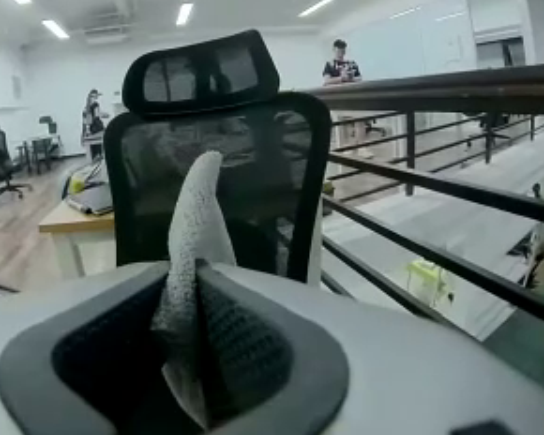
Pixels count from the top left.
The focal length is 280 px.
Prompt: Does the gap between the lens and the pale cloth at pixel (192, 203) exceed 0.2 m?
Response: No

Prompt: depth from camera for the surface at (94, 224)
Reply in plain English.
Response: It's 0.62 m away.

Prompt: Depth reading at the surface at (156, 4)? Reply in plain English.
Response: About 3.47 m.

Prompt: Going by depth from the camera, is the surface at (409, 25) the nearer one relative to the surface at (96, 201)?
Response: No

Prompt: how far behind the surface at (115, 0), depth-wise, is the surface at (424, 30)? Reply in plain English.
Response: That's about 0.79 m.

